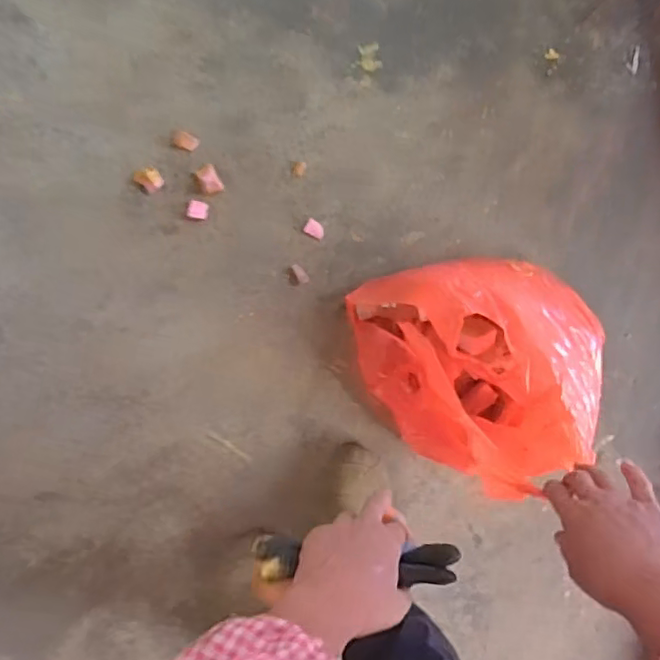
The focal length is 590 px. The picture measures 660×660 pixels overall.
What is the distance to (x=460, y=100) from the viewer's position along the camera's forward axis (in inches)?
32.19

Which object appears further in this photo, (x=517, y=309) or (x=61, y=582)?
(x=61, y=582)

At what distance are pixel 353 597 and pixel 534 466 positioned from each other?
1.049ft

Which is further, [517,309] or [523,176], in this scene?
[523,176]

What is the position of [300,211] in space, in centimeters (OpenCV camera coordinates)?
(-4.1, -16.5, 82.6)

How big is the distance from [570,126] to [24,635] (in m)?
1.10

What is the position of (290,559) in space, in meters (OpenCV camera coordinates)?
(-0.034, 0.196, 0.505)

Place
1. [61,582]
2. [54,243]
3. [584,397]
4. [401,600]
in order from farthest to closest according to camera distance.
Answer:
[61,582] → [54,243] → [584,397] → [401,600]

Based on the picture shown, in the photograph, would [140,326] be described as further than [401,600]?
Yes

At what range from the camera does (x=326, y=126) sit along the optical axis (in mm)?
808

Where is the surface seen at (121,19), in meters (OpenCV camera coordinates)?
(-0.267, -0.398, 0.758)

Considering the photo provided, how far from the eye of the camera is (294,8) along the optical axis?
2.534 feet

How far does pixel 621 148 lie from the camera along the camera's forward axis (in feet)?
2.74

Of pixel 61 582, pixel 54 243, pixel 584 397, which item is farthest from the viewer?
pixel 61 582

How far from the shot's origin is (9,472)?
83.3cm

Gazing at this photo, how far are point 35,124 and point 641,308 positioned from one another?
892 mm

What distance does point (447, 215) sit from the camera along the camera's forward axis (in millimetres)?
827

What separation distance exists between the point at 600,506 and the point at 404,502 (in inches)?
18.53

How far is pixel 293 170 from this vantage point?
81.3 centimetres

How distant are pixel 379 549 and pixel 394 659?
246 mm

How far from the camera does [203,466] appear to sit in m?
0.88

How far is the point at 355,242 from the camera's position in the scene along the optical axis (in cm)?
83.7

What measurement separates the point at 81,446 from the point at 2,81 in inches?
19.42
